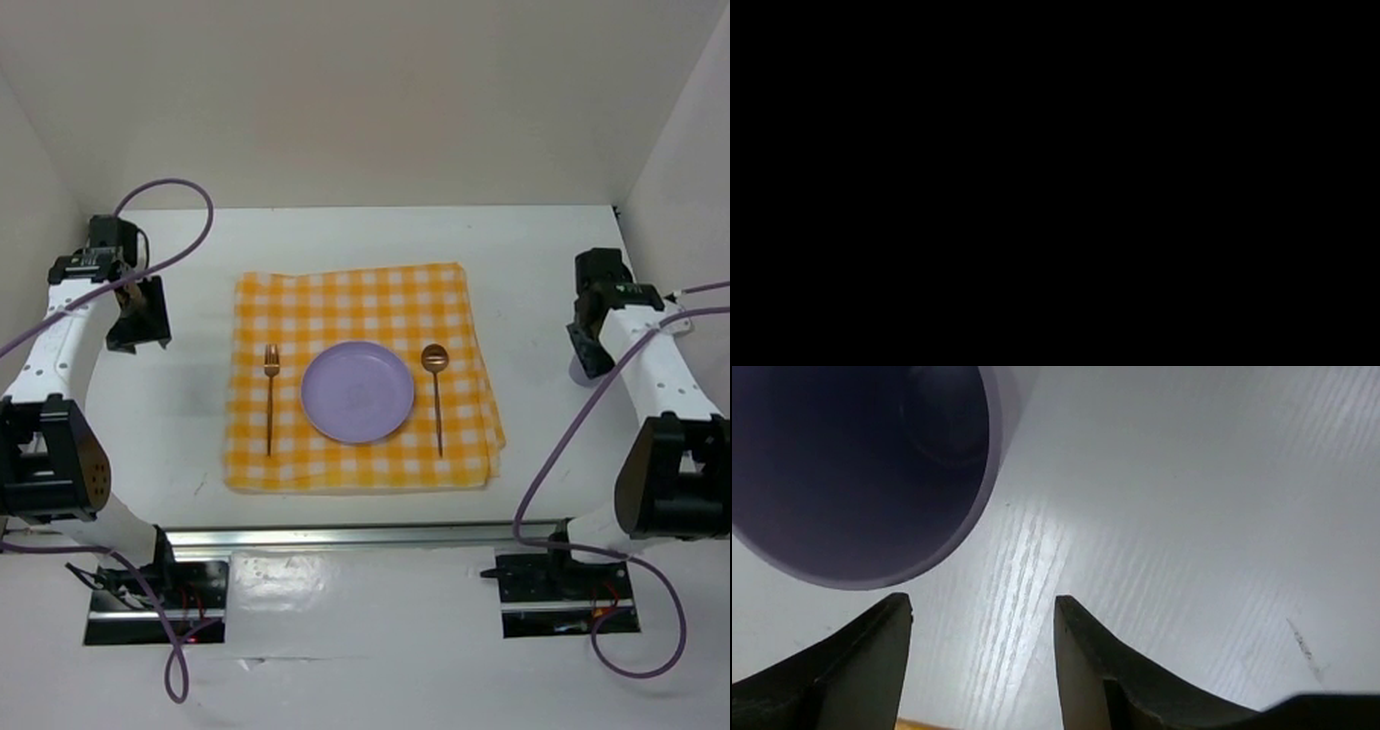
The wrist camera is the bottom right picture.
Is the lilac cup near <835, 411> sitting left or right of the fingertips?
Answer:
Left for the lilac cup near <835, 411>.
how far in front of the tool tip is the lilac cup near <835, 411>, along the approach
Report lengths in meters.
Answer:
0.088 m in the pointing direction.
